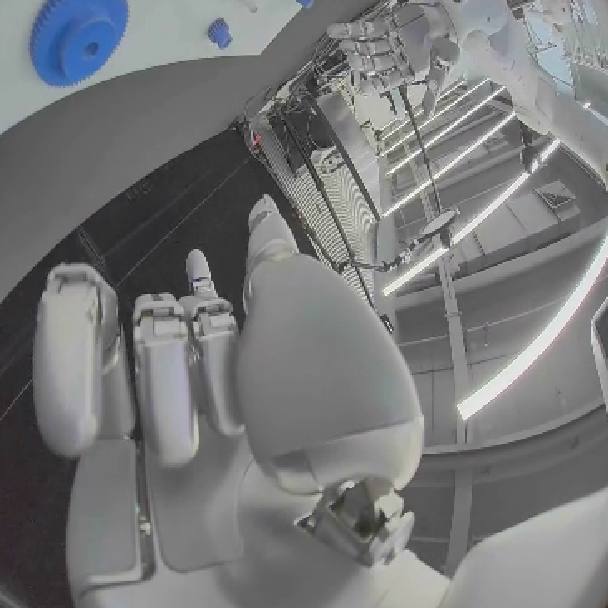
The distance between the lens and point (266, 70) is 36.7 cm.
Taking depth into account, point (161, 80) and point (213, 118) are 27.8 cm apart.
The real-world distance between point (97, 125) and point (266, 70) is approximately 38.3 cm.
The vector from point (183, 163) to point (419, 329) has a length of 329.7 cm.
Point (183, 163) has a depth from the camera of 65.7 cm.
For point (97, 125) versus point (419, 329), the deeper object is point (419, 329).
